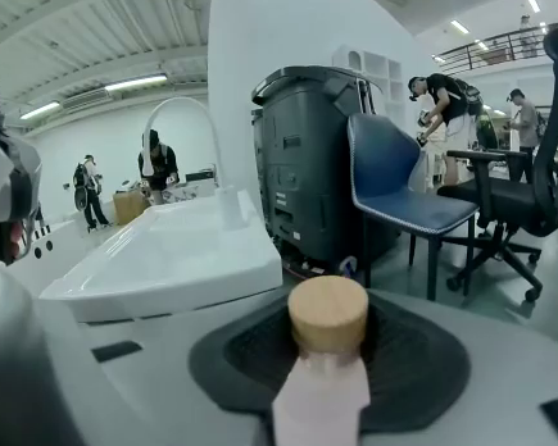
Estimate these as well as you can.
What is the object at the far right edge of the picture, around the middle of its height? It is a black office chair with armrests and a wheeled base.
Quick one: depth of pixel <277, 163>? 0.933 metres.
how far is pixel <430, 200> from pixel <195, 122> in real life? 4.286 metres.
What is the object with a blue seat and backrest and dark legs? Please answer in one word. Chair
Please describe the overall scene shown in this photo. The photo shows a bright indoor space with white walls, fluorescent lights and several people standing in the background. A wooden disc-shaped object is in the foreground, with a white surface, a large dark container and chairs beyond it. An upper level with a railing is visible at the top right.
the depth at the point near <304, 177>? 0.796 metres.
